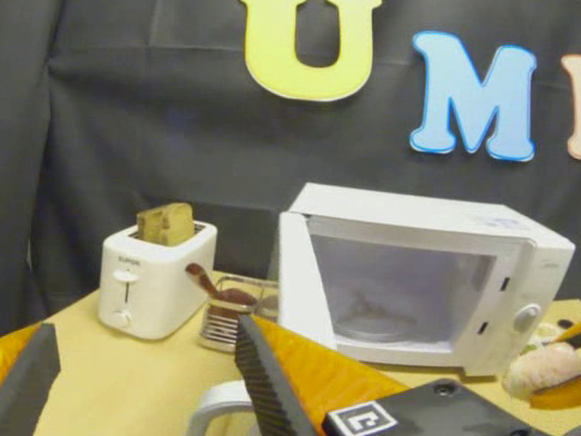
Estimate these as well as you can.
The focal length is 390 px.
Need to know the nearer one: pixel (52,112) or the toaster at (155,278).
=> Closer: the toaster at (155,278)
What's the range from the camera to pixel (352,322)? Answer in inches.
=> Looks like 23.8 in.
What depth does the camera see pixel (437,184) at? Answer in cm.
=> The camera is 93.0 cm from pixel (437,184).
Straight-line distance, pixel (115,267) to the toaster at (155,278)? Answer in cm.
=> About 6.5 cm apart.
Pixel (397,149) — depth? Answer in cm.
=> Around 90.5 cm.
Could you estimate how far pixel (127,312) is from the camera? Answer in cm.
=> Estimated at 54.4 cm.
